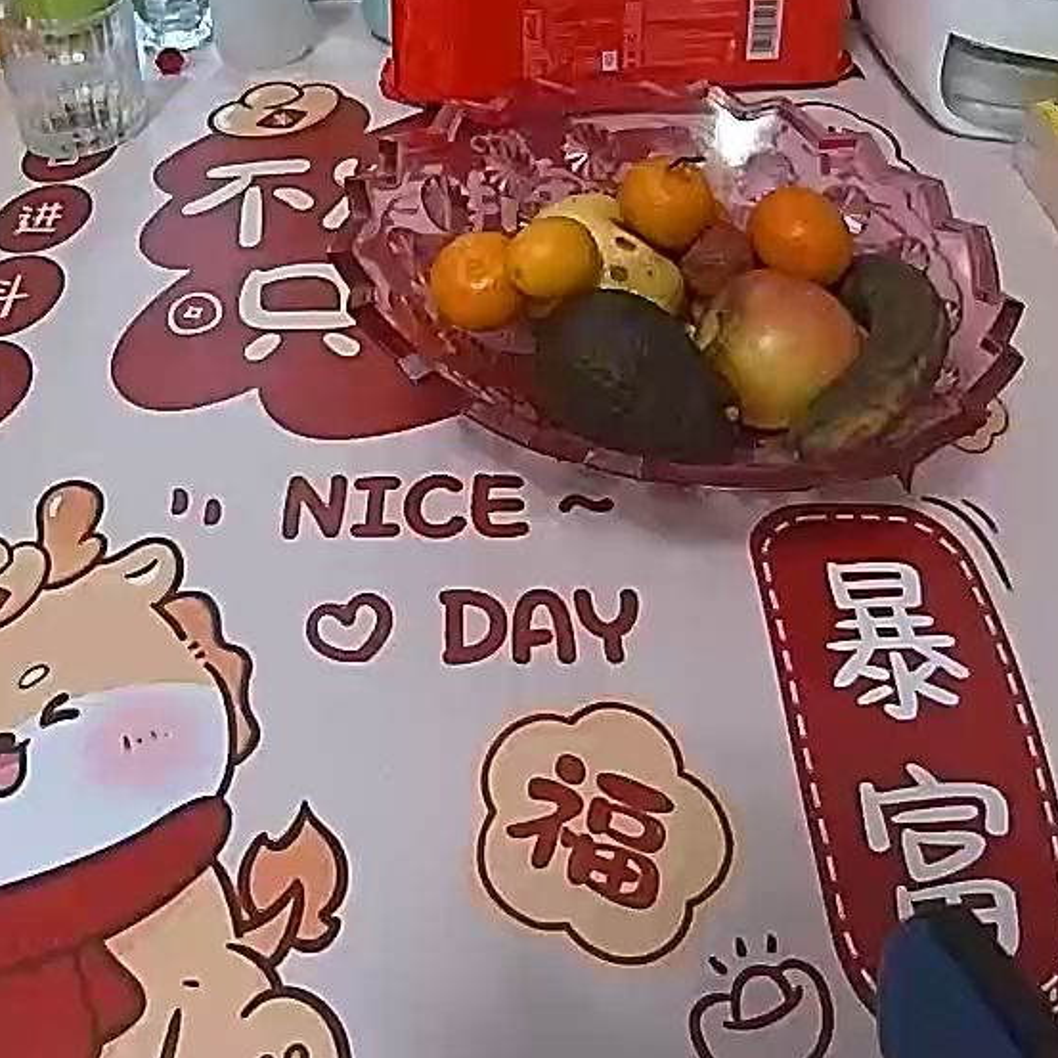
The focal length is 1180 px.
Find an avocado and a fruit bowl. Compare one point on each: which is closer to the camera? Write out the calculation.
Avocado: pixel (628, 377), depth: about 40.6 cm
Fruit bowl: pixel (458, 169), depth: about 50.3 cm
Compare the depths: 40.6 < 50.3
Closer to the camera: avocado
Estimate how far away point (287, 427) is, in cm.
47.7
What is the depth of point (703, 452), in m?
0.410
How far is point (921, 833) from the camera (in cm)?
34.9
